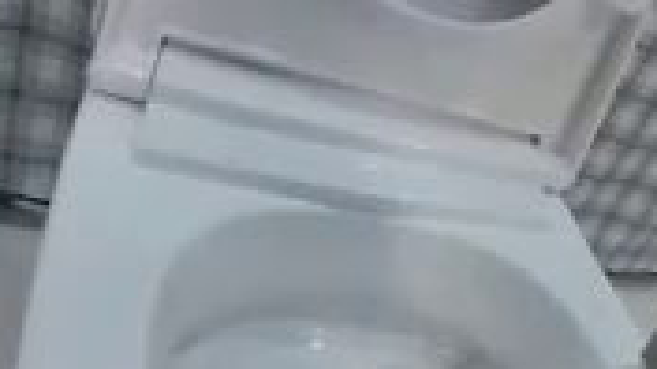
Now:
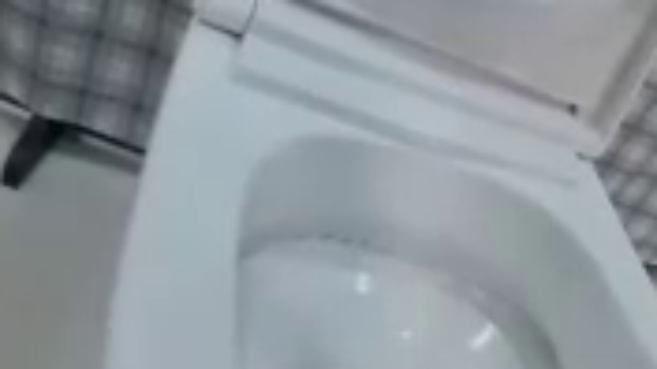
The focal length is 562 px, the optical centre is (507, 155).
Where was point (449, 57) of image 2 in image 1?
[388, 98]
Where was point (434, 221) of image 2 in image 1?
[389, 285]
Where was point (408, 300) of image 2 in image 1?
[371, 368]
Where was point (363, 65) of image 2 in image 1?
[289, 120]
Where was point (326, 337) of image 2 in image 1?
out of view
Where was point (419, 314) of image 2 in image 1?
out of view
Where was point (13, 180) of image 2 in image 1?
out of view
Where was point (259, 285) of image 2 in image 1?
out of view
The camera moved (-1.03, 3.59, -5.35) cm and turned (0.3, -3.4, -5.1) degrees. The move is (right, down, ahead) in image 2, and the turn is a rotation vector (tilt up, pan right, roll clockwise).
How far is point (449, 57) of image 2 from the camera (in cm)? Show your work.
Match in image 1: (388, 98)
Lens distortion: small
With the camera's turn undone = (388, 98) rotated by (-0.3, 3.4, 5.1) degrees = (428, 93)
Disparity in y = 93 - 57 = 36 px
Pixels from centre = 93 - 155 = -62 px
Depth = (focal length * move down - pixels from centre * move ahead) / disparity = (562 * 3.59 - (-62) * (-5.35)) / 36 = (2017.58 - 331.7) / 36 = 1685.88 / 36 = 46.8 cm
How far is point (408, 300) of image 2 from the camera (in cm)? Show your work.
Match in image 1: (371, 368)
Lens distortion: too large to triangulate
Depth ~ 49.2 cm
